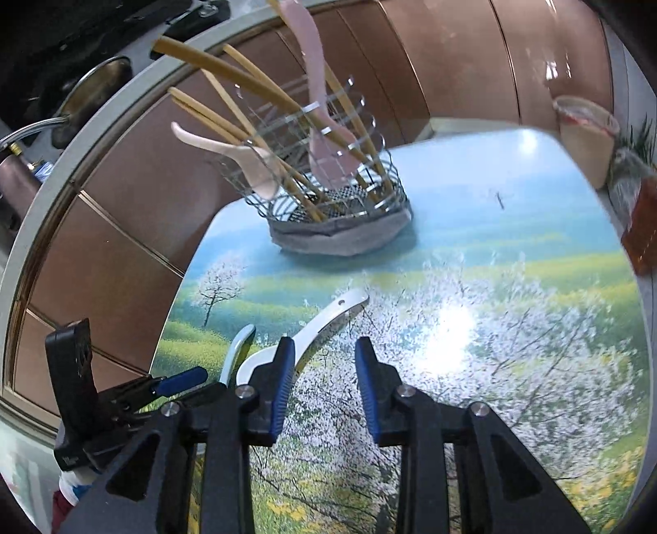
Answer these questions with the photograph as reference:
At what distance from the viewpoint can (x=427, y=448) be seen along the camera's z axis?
5.0 cm

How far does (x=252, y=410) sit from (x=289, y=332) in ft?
0.550

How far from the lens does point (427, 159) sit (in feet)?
0.889

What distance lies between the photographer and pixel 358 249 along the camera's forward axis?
211mm

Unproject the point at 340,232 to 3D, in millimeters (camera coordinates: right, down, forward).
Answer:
(12, -36, 209)

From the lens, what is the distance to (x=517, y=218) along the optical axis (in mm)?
175

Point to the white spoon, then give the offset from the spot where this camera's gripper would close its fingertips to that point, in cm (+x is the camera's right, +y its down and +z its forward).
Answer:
[325, 325], offset (-0.2, 0.5, 8.0)

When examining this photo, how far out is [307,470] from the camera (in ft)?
0.507

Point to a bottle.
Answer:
(641, 222)

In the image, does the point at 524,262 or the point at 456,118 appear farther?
the point at 456,118

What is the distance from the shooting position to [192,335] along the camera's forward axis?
1.052ft

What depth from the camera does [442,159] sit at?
0.258 meters

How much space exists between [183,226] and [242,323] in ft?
0.916

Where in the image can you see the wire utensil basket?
(337, 214)

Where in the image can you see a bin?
[585,140]

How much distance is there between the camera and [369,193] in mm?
194

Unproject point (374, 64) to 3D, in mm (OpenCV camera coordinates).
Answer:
(166, -721, 623)

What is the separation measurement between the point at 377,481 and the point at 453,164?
316mm

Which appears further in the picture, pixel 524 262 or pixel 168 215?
pixel 168 215

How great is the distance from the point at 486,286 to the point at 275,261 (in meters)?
0.237

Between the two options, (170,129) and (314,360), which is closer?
(314,360)
